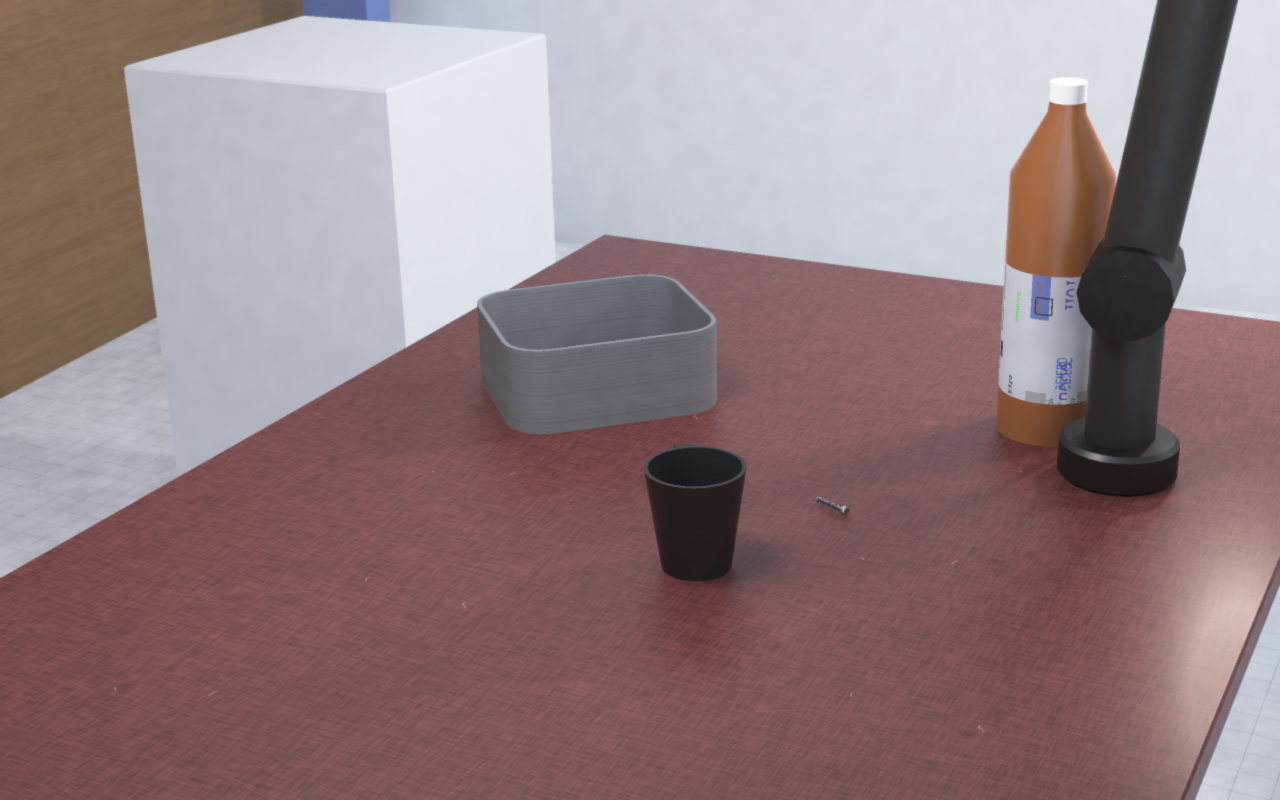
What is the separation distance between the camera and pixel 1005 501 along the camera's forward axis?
58.11 inches

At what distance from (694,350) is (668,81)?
3.059 m

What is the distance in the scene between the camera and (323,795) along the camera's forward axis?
43.83 inches

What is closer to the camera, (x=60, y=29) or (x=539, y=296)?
(x=539, y=296)

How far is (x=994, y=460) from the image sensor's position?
5.090 feet

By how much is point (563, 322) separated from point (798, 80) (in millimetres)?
2818

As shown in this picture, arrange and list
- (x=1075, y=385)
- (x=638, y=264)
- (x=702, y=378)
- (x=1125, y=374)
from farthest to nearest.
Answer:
(x=638, y=264) > (x=702, y=378) > (x=1075, y=385) > (x=1125, y=374)

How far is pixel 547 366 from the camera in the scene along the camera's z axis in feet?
5.264

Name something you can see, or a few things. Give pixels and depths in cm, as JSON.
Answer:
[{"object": "bottle", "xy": [1050, 269], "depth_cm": 151.6}]

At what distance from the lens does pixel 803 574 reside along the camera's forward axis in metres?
1.367

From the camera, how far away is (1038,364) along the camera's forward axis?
5.087 feet

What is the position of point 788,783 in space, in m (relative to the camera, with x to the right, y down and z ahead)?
(0.091, 0.236, 1.113)

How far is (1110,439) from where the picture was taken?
4.859 feet

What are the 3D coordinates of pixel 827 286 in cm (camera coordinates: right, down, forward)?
(20.7, -12.5, 199.3)

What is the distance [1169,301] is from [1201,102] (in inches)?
6.08

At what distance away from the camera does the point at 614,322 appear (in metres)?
1.800

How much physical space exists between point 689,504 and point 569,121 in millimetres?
3527
